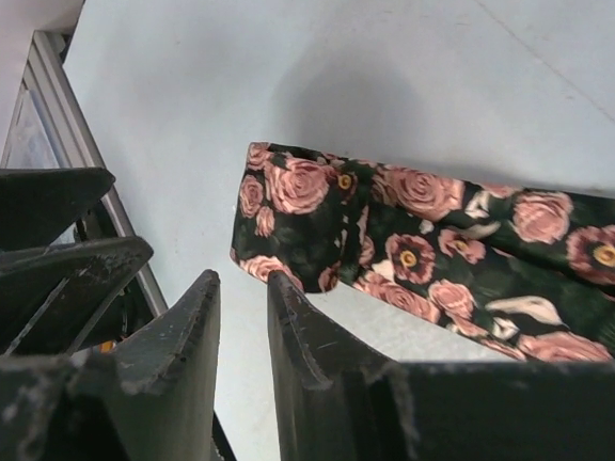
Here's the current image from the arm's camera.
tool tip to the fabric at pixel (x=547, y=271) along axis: 1 cm
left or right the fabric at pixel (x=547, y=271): Right
